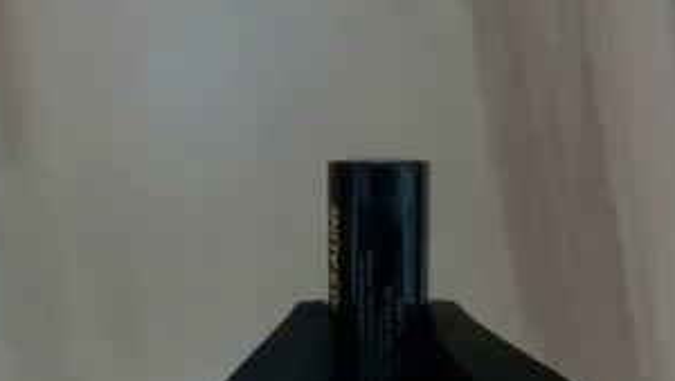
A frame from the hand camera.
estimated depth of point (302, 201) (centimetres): 17
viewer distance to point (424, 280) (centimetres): 10
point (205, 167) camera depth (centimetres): 17
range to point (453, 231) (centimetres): 18
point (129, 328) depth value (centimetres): 17
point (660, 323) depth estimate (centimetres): 18
